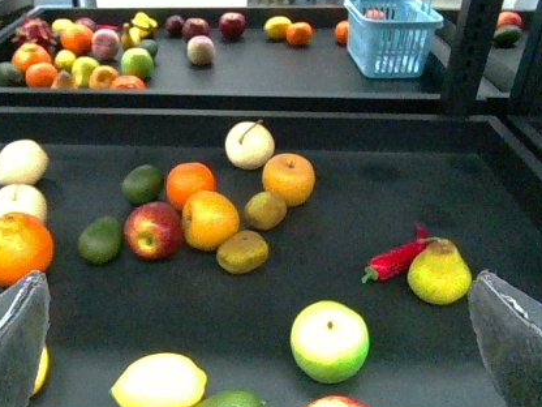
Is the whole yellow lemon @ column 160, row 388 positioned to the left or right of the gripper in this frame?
Left.
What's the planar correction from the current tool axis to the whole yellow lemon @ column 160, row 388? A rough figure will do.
Left by 0.06 m; down by 0.36 m.
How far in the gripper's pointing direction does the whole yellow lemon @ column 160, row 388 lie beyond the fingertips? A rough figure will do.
0.26 m.
